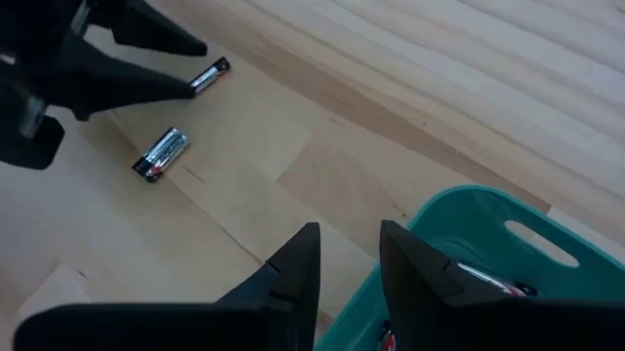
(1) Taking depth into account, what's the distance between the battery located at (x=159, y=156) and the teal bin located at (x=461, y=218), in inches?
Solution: Around 8.2 inches, point to point.
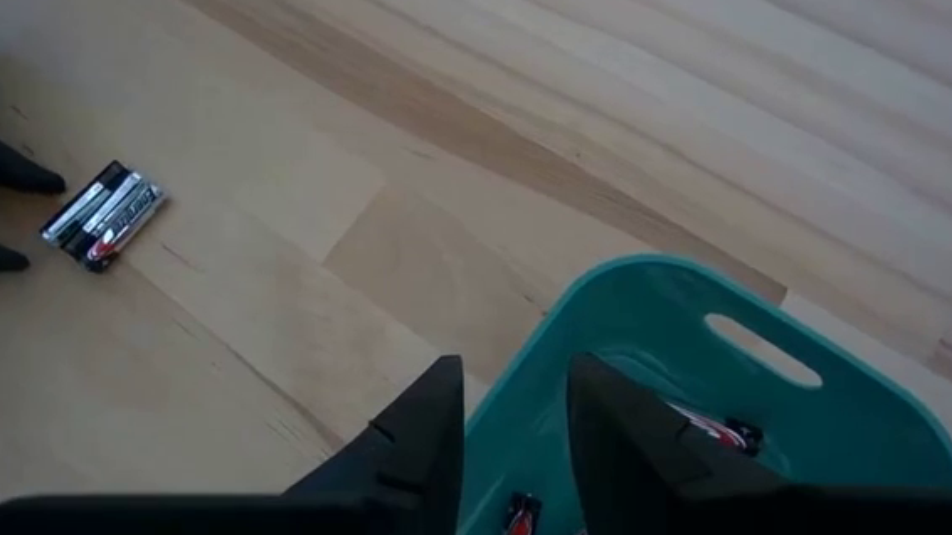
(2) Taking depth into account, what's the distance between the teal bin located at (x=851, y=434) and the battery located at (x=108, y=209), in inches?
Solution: Around 10.8 inches, point to point.
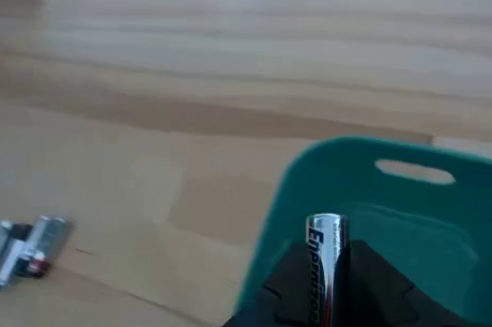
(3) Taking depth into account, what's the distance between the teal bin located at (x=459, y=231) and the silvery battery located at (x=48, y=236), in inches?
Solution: Around 10.3 inches, point to point.
